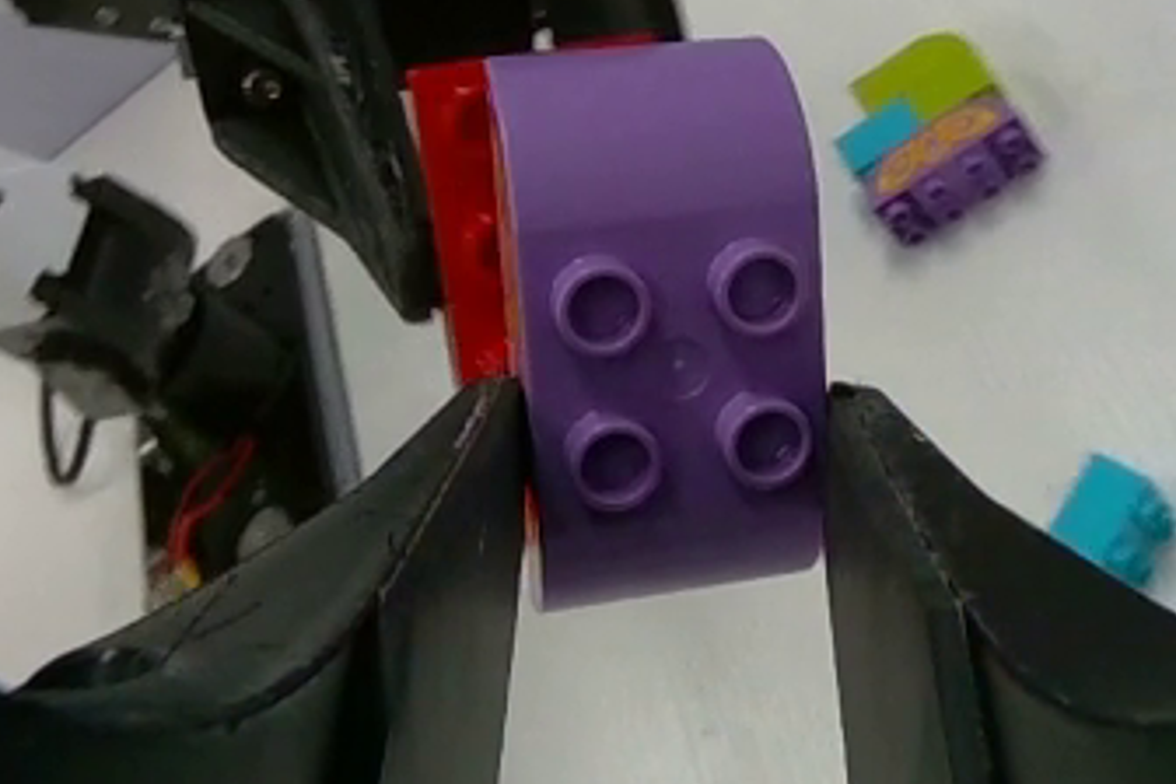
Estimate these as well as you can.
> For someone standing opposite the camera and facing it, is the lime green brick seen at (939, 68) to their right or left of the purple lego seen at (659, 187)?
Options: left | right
left
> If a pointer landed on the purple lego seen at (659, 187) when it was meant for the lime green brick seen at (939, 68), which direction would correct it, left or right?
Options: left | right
right
